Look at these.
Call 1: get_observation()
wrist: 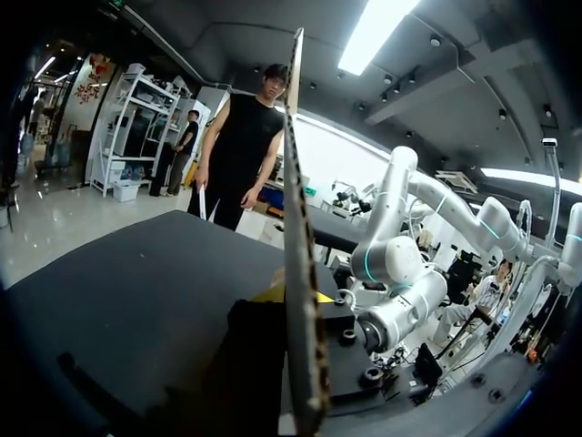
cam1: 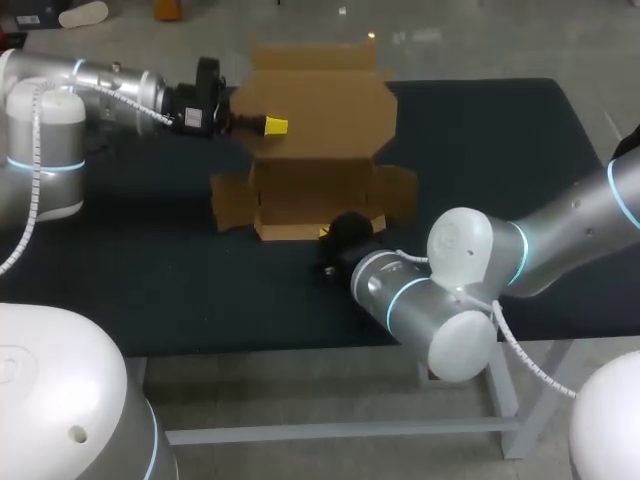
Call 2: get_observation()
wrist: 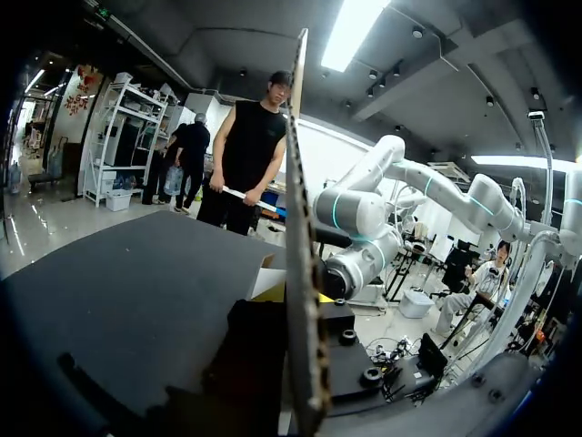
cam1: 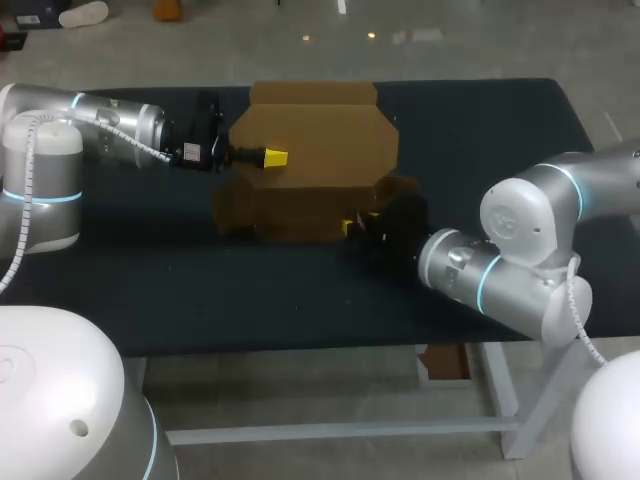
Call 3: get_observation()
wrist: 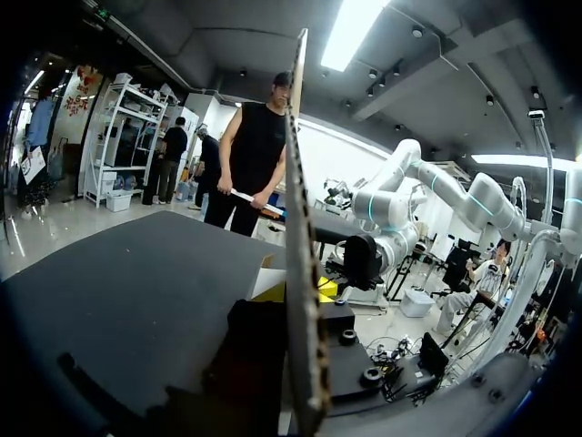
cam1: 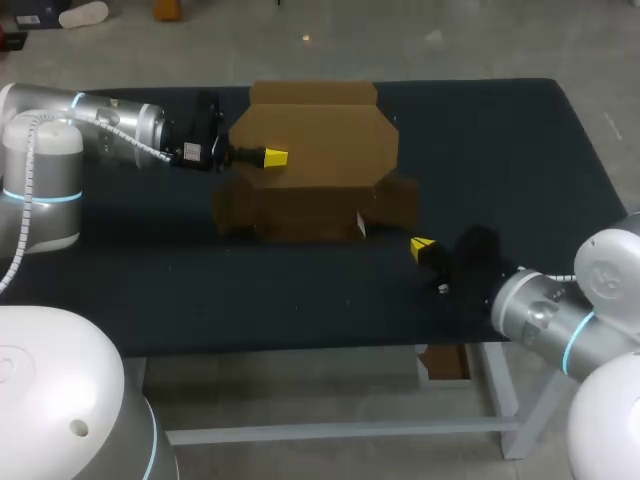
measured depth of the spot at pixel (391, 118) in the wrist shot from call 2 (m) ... 3.87
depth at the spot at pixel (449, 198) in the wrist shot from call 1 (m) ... 0.44
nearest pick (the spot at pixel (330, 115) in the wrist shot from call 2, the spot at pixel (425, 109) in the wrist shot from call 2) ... spot at pixel (425, 109) in the wrist shot from call 2
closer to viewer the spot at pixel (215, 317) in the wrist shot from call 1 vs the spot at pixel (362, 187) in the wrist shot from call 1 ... spot at pixel (215, 317) in the wrist shot from call 1
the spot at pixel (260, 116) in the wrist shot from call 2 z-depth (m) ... 0.99
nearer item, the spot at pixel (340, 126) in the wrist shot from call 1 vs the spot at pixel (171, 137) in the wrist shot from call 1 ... spot at pixel (171, 137) in the wrist shot from call 1
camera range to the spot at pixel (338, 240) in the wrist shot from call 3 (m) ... 1.35
